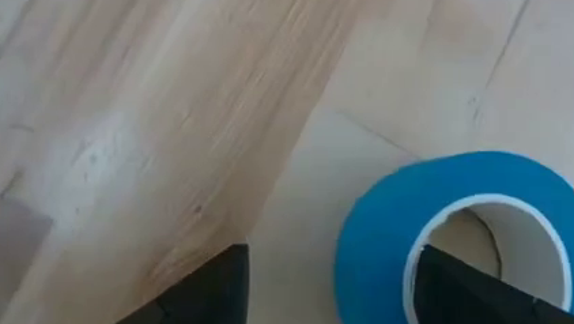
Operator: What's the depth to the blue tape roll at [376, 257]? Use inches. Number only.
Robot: 4.1
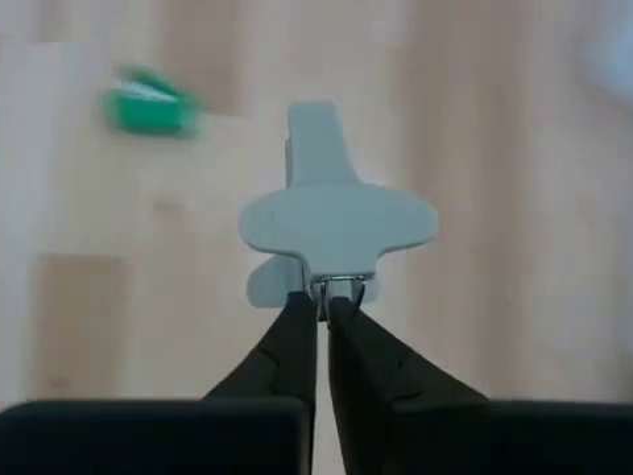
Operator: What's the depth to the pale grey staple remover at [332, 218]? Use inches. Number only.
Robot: 4.0
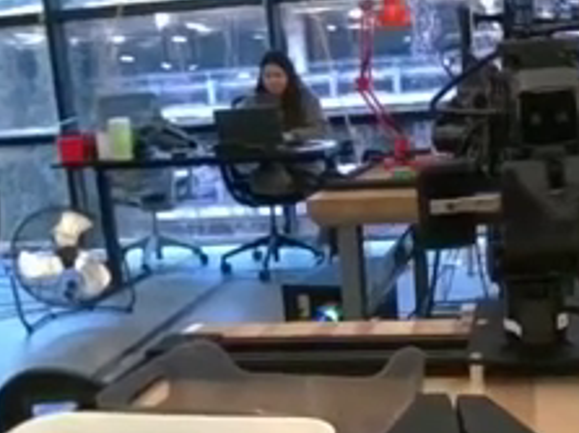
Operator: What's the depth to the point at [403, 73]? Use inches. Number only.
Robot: 170.7
